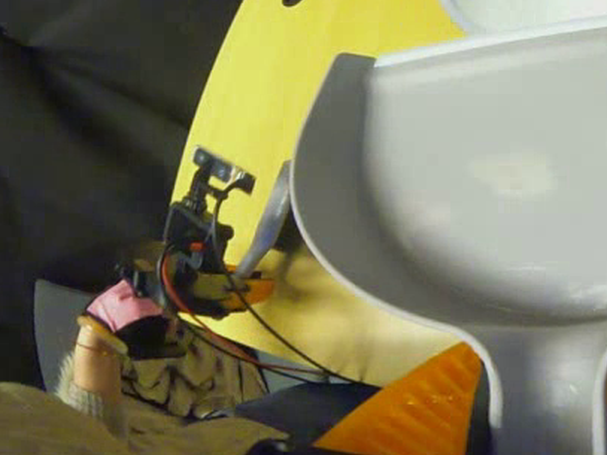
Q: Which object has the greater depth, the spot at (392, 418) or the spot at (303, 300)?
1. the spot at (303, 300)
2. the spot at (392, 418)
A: 1. the spot at (303, 300)
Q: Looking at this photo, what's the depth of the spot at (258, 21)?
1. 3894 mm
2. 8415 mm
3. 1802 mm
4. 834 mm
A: 4. 834 mm
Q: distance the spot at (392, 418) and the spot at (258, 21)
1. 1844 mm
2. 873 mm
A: 2. 873 mm
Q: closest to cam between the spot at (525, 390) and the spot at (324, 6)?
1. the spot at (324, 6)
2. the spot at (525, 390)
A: 2. the spot at (525, 390)
